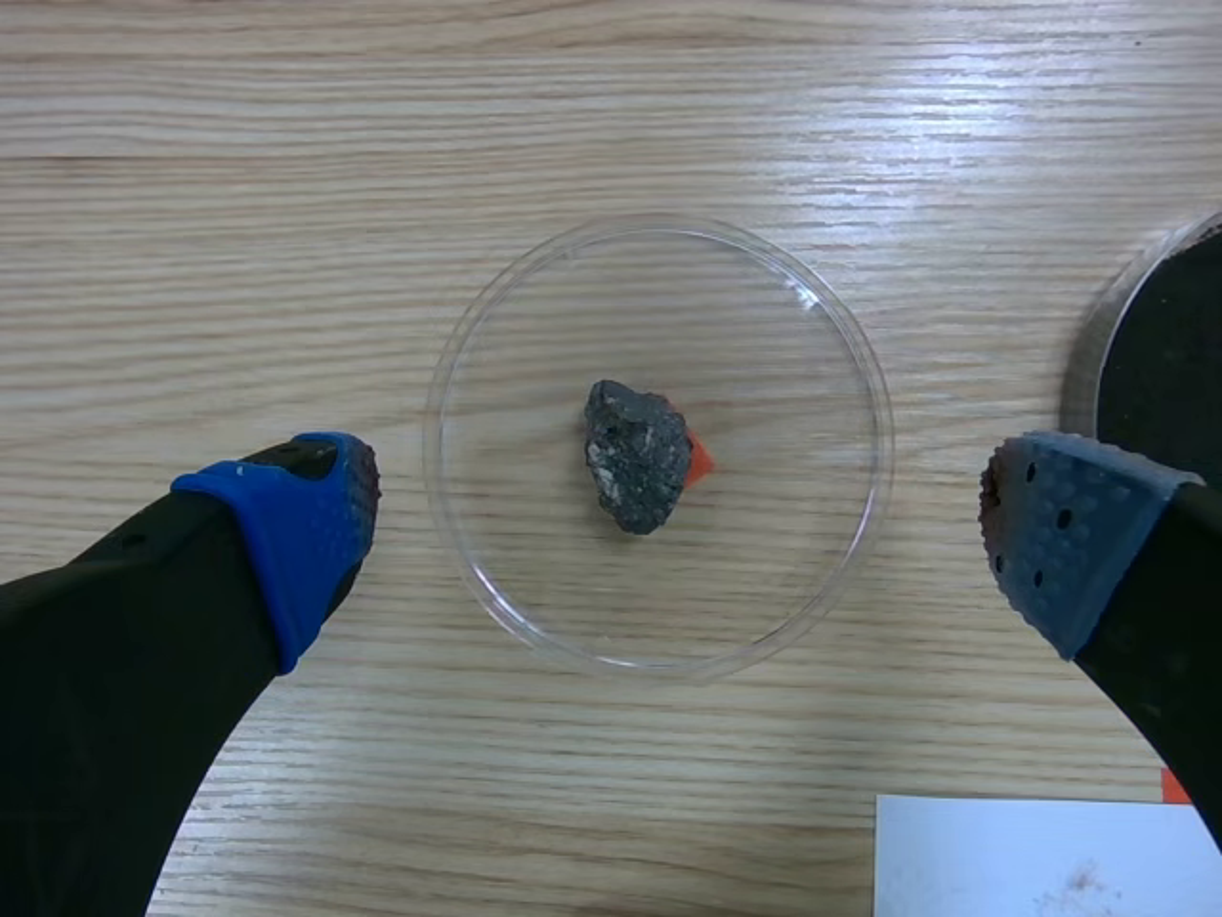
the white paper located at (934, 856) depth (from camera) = 15.3 centimeters.
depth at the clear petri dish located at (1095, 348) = 14.4 centimeters.
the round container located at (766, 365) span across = 9.5 centimeters.
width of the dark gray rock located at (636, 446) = 2.0 centimeters.
